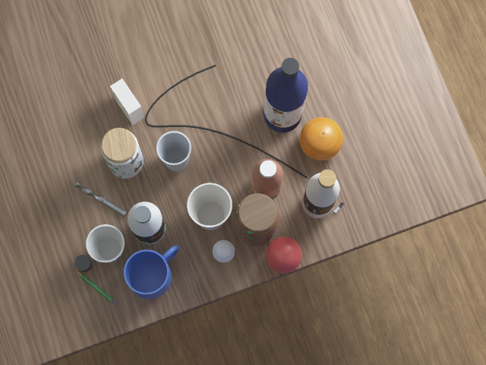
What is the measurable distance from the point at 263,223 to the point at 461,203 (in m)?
0.424

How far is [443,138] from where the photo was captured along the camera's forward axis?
6.861 ft

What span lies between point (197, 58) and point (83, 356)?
94.3cm

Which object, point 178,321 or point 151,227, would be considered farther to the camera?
point 178,321

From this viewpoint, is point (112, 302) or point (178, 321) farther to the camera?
point (178, 321)

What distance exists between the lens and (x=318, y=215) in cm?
202.6

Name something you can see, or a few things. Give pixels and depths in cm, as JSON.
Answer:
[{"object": "box", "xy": [127, 101], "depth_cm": 201.9}, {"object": "cup", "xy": [174, 150], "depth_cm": 207.8}]

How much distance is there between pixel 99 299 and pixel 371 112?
647 millimetres

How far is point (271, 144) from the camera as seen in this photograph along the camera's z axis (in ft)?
6.844

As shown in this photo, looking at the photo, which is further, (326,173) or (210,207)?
(210,207)

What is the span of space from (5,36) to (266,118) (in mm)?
554

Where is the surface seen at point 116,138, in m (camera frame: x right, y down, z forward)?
(-0.232, -0.081, 1.943)

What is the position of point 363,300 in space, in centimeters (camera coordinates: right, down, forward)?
(30.9, 30.3, 272.1)

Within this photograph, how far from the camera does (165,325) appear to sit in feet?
8.870

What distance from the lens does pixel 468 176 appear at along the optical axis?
2.076 m

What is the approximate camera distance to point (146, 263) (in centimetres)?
203.1

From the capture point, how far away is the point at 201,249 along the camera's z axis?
2041 mm

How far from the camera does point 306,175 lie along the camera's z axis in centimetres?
207.4
